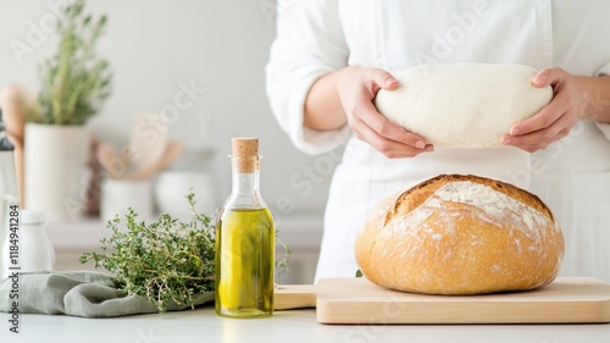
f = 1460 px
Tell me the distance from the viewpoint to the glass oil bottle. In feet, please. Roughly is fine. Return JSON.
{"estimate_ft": 5}

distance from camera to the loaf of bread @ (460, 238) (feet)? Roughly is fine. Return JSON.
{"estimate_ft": 5}

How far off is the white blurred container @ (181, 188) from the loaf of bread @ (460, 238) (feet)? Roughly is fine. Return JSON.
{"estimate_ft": 5}

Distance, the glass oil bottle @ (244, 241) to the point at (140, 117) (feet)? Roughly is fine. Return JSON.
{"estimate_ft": 6}

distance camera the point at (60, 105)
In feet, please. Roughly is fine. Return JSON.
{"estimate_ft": 10}

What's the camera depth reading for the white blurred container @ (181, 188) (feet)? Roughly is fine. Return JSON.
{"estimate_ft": 10}

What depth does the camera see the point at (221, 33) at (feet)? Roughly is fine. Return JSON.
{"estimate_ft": 11}

